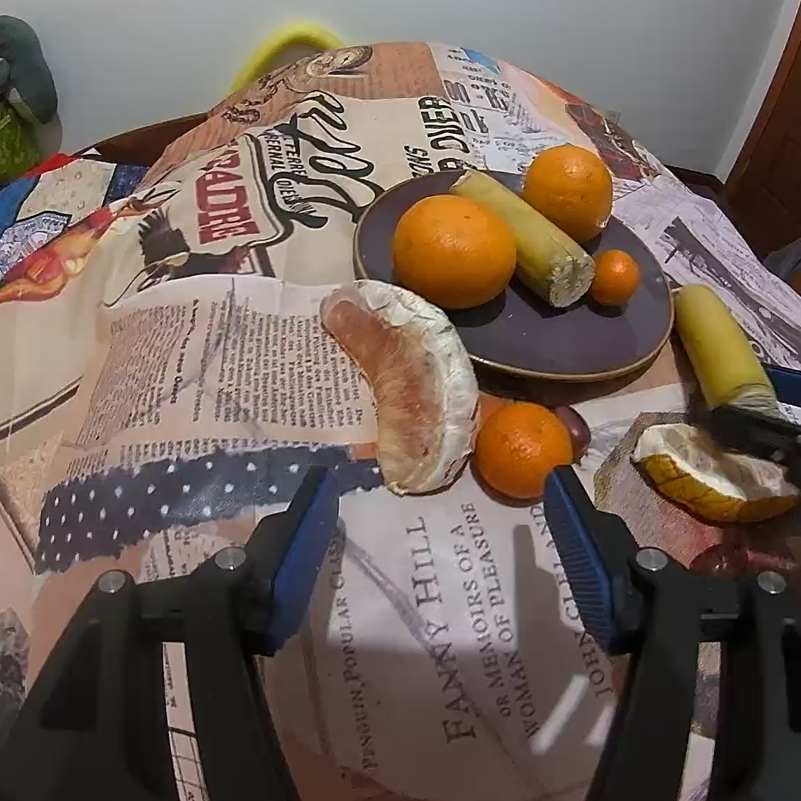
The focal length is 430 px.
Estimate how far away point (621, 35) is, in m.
1.215
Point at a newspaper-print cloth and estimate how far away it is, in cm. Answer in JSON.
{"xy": [160, 382], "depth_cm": 15.6}
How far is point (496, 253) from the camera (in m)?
0.199
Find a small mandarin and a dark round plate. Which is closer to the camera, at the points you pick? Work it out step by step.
Small mandarin: at (521, 443), depth ≈ 15.2 cm
Dark round plate: at (518, 335), depth ≈ 22.1 cm
Compare the depths: 15.2 < 22.1
Answer: small mandarin
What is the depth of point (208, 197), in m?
0.257
